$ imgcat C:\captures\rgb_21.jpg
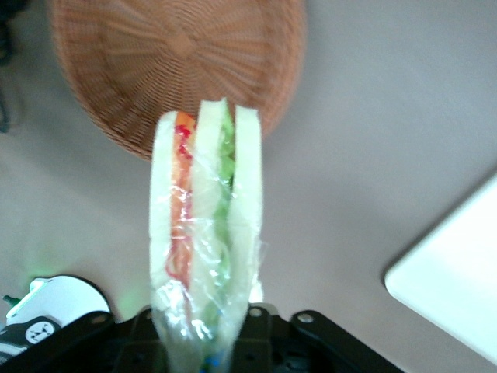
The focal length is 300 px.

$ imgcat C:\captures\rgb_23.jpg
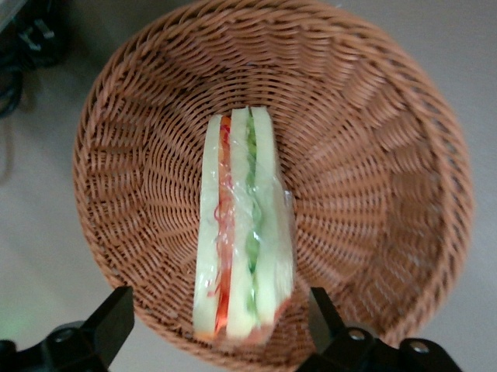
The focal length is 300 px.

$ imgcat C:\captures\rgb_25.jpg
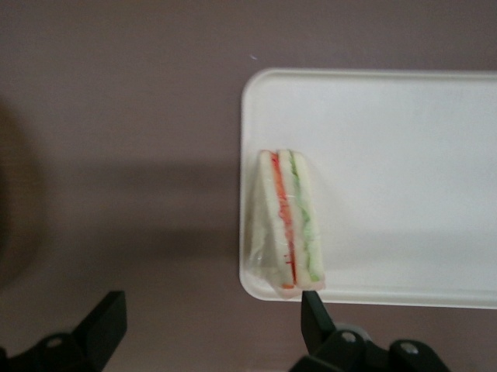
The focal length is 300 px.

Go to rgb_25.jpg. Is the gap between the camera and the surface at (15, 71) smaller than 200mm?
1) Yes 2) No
2) No
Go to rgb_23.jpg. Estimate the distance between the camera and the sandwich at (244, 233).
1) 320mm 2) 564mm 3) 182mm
3) 182mm
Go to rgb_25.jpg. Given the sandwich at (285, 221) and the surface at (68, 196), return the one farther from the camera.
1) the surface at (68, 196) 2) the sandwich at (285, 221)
1) the surface at (68, 196)
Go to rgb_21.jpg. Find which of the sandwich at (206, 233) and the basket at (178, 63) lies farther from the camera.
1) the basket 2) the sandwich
1) the basket
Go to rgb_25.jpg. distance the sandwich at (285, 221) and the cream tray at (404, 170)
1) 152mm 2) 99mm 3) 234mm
1) 152mm
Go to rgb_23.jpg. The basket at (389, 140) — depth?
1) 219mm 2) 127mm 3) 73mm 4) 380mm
1) 219mm
